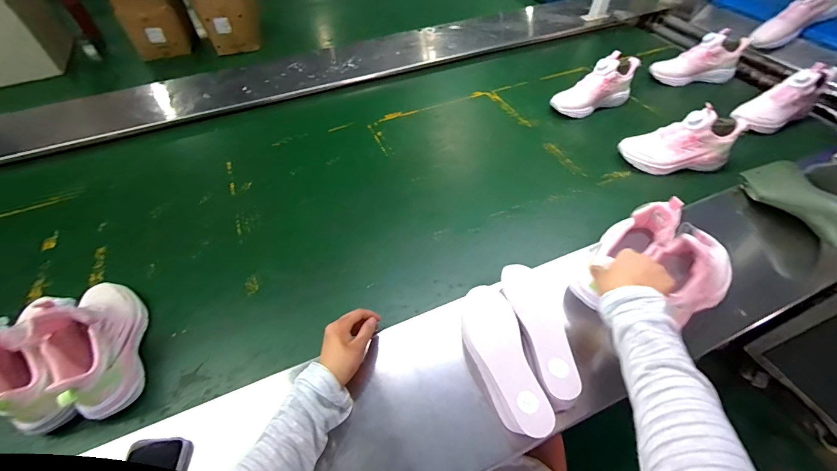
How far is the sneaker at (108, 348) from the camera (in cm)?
53.9
